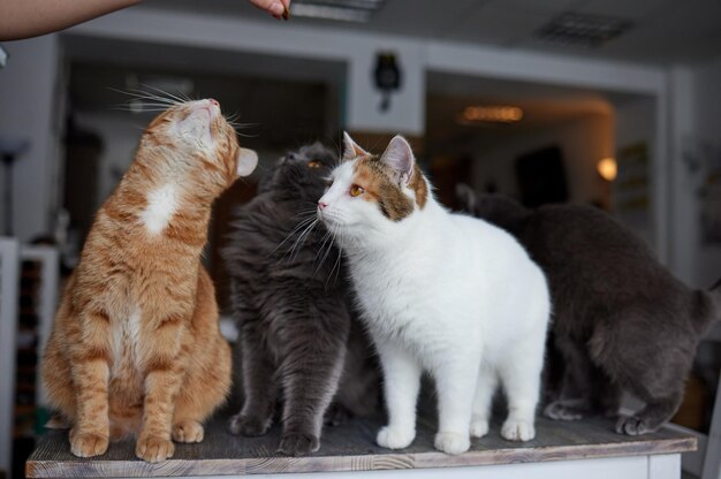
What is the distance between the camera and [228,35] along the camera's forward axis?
14.9 ft

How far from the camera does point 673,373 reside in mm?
1252

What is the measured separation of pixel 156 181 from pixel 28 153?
3.71 m

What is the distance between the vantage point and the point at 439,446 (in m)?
1.05

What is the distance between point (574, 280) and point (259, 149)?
292 inches

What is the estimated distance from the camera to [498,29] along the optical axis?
4645 millimetres

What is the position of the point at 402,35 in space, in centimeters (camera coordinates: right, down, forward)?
(31, -150, 482)

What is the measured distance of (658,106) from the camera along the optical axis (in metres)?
5.43

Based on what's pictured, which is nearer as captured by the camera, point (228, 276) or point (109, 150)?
point (228, 276)

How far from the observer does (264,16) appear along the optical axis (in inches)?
176

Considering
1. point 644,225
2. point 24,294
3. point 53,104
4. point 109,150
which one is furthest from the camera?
point 109,150

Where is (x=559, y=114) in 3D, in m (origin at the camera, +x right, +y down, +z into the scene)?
(2.04, -1.28, 6.77)

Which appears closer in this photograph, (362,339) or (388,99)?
(362,339)

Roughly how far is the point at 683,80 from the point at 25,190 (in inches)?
198

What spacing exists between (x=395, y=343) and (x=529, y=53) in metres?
4.51

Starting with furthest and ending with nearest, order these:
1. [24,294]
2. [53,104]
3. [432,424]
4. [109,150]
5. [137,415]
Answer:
[109,150] > [53,104] > [24,294] > [432,424] > [137,415]

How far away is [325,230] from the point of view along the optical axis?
1.22 meters

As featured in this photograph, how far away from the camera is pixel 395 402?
44.6 inches

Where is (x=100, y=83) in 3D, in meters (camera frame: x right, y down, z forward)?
(-2.62, -1.58, 6.65)

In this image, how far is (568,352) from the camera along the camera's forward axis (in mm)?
1409

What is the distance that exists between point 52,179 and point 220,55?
4.70 feet

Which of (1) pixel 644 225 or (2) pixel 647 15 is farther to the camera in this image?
(1) pixel 644 225

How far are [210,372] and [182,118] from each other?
0.43 m
